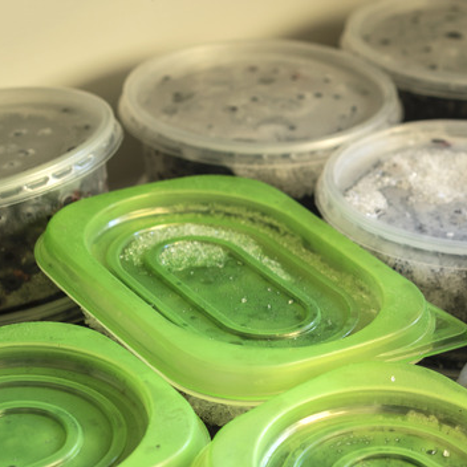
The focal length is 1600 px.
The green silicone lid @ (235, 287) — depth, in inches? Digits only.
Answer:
23.1
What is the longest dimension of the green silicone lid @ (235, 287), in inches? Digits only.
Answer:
6.3
